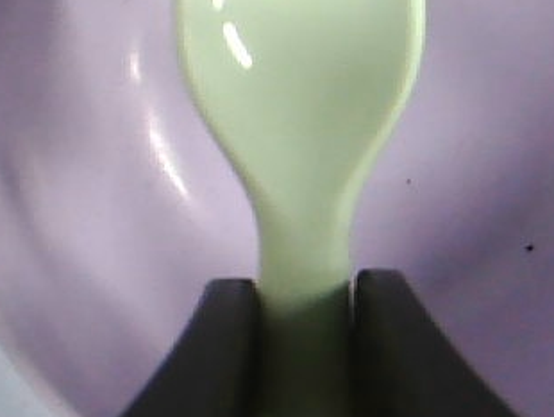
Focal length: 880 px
Between the spoon @ (299, 43) and the spot at (201, 126), what's closest to the camera?
spoon @ (299, 43)
i need the depth for the spot at (399, 217)
Measure in inches. Leave out the unit.
7.0
Work out which of the spot at (238, 258) and the spot at (279, 355) is closer to the camera.
spot at (279, 355)
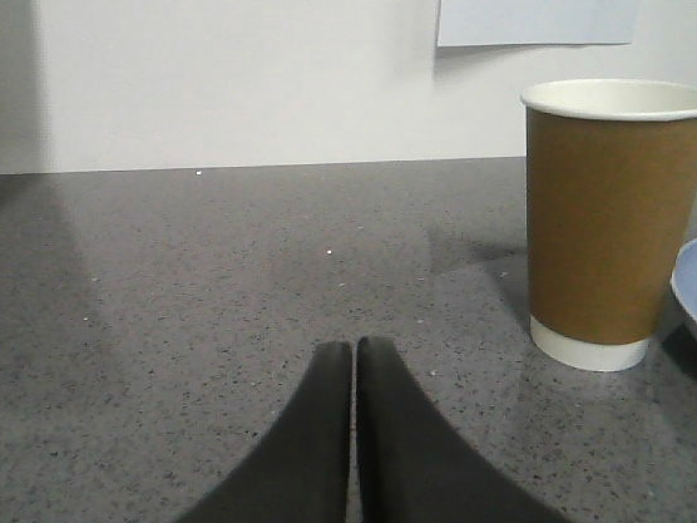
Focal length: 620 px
Between the spot at (303, 460) and the spot at (691, 393), what's closest to the camera?
spot at (303, 460)
i need the depth for the spot at (220, 62)
Measure in inches. Leave out the unit.
23.3
Work out which of the spot at (419, 320) and the cup @ (616, 220) is closer to the camera.
cup @ (616, 220)
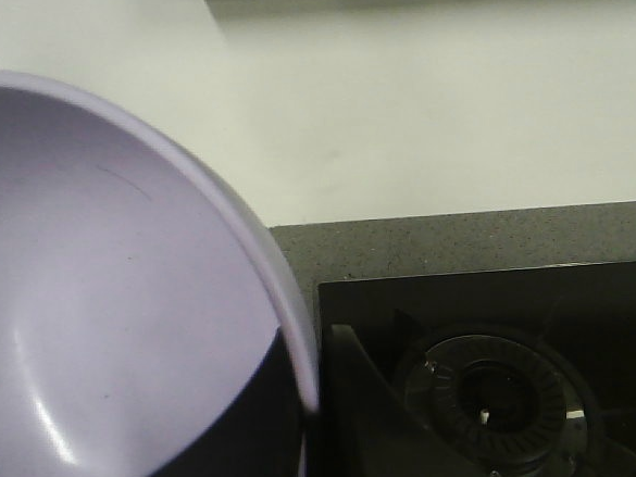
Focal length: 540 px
Between the lavender bowl @ (111, 314) and the spot at (321, 474), what's closest to the camera?
spot at (321, 474)
i need the depth for the spot at (620, 122)
Measure in inches. Leave out the unit.
23.1
Work out which of the spot at (103, 372) and the spot at (419, 313) is closer to the camera.
spot at (103, 372)
